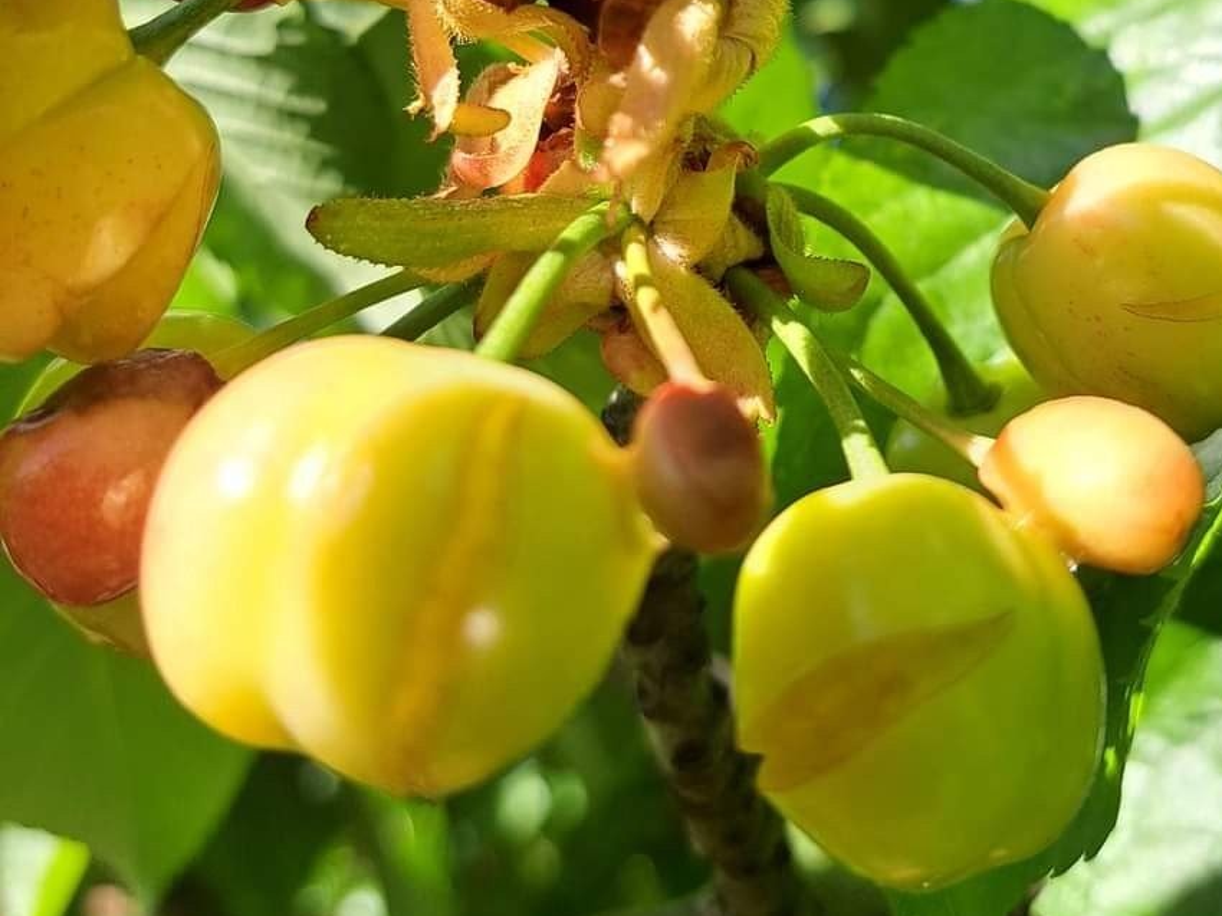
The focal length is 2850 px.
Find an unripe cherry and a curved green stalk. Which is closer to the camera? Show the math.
Unripe cherry: pixel (390, 558), depth ≈ 10.3 cm
Curved green stalk: pixel (909, 137), depth ≈ 13.9 cm
Depths: 10.3 < 13.9
Closer: unripe cherry
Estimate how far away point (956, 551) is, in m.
0.112
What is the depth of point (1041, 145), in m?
0.165
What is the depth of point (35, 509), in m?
0.115
